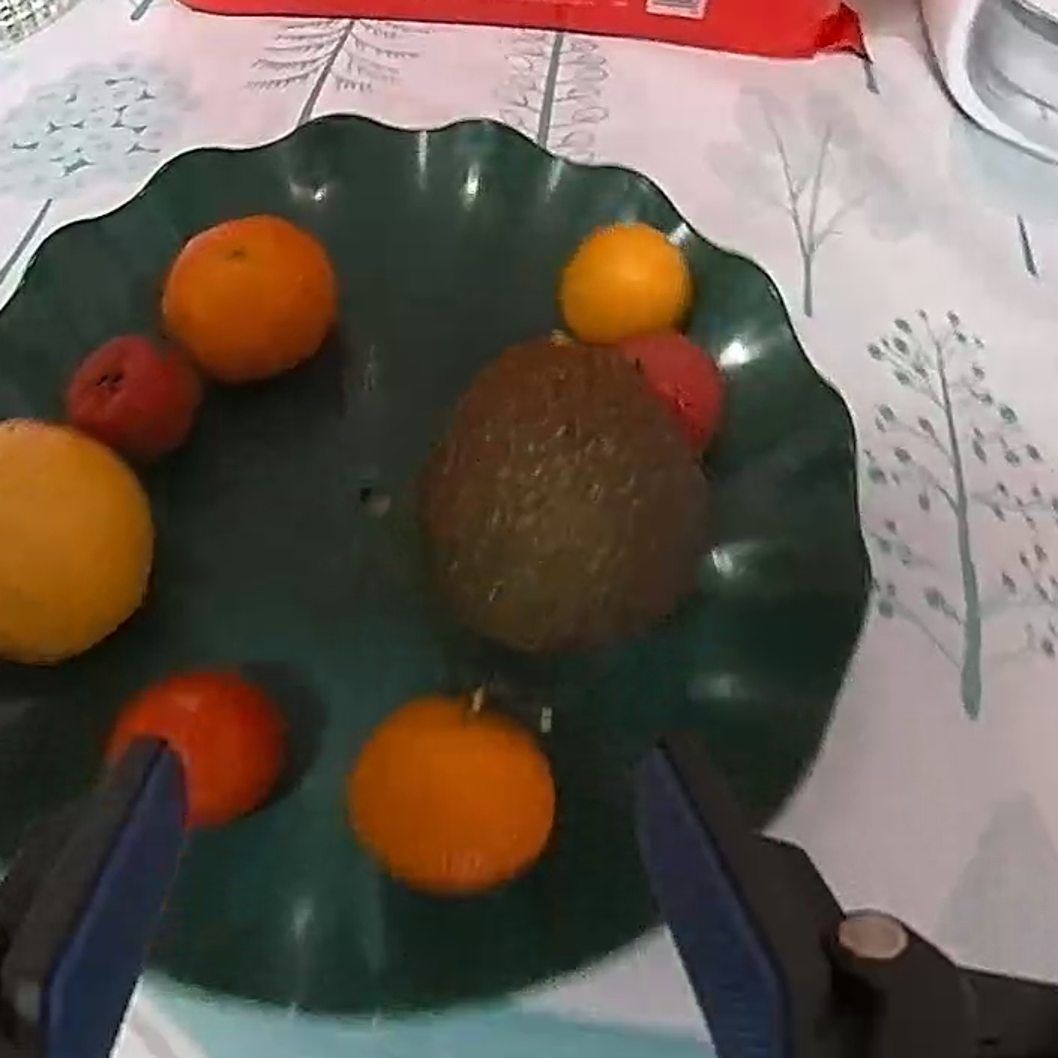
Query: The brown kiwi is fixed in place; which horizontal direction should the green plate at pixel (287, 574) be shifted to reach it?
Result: right
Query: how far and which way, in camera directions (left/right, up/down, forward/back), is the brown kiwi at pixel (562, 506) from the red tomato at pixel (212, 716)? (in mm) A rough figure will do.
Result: right: 68, up: 43, back: 14
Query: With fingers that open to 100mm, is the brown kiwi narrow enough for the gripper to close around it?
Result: yes
